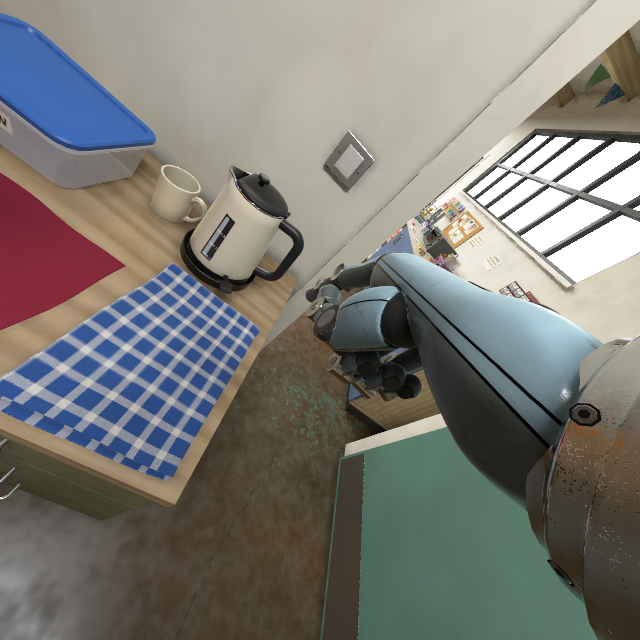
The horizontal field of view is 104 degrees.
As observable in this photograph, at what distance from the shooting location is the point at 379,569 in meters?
1.032

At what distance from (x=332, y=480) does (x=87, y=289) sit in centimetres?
155.3

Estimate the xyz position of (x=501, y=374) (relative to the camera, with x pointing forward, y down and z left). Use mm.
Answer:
(55, 12, -40)

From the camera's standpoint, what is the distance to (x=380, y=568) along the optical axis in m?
1.032

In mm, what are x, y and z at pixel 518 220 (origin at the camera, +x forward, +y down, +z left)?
(2727, -1087, -2169)

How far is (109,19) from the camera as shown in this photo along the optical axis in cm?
52.7

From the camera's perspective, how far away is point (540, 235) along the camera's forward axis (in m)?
2.350

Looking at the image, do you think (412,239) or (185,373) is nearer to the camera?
(185,373)

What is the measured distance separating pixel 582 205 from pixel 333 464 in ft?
9.849

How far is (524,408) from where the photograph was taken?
50mm

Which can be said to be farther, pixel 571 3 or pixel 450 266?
pixel 450 266

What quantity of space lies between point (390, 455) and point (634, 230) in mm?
2279

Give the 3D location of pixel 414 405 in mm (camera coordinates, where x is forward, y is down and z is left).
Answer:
(1681, 576, -637)

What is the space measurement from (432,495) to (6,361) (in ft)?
4.343

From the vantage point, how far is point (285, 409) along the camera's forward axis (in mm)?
1537

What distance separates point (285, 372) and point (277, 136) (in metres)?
1.358

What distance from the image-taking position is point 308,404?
5.495 ft

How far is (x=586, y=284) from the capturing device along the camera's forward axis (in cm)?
165.8

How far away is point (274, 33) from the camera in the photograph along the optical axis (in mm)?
491

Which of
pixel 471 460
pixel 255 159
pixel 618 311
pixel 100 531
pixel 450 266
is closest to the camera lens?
pixel 471 460

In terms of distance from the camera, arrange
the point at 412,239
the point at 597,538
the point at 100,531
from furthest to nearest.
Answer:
the point at 412,239, the point at 100,531, the point at 597,538

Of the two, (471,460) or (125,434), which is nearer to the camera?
(471,460)

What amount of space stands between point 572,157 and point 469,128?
3.543 m
